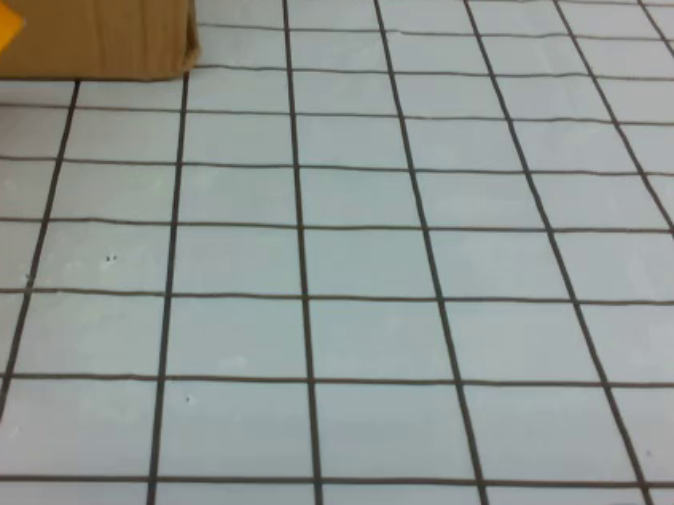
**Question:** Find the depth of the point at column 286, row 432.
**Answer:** 29.3 cm.

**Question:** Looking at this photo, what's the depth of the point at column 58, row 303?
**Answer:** Close to 32.6 cm.

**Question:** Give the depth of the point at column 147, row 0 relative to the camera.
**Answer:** I'd estimate 41.1 cm.

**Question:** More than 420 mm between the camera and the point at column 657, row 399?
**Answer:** nope

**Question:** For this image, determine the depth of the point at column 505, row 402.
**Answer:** 31.2 cm or so.

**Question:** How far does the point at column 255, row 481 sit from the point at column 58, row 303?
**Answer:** About 10.0 cm.

